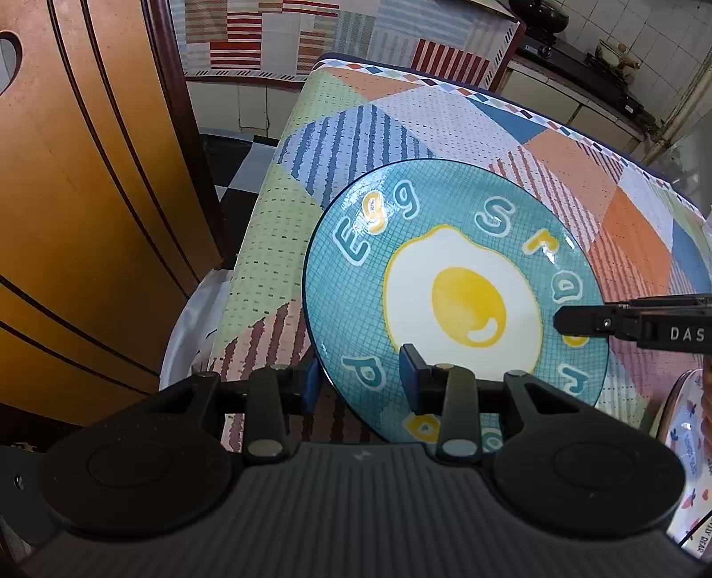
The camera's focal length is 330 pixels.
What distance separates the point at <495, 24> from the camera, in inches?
29.9 in

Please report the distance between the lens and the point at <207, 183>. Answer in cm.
38.5 cm

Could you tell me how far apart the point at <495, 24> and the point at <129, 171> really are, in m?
1.067 m

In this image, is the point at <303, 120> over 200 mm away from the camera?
yes

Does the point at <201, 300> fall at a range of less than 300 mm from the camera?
no

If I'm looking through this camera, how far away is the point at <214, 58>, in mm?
915 mm

